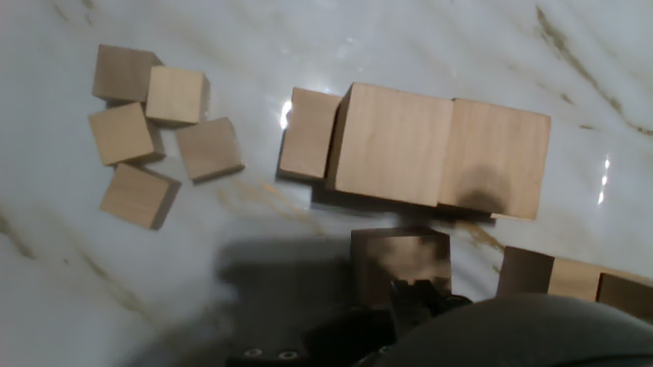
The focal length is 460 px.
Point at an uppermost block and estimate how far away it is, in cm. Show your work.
Position in the image: (120, 83)
Endpoints: (95, 71), (149, 79)
Size in pixels = √((149 - 95)² + (79 - 71)²) = 55 px
True size ≈ 3.0 cm
Depth = focal length · true size / size in pixels = 460 · 3.0 / 55 = 25.1 cm
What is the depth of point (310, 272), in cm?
30.1
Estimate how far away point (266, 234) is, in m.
0.297
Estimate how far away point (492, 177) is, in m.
0.214
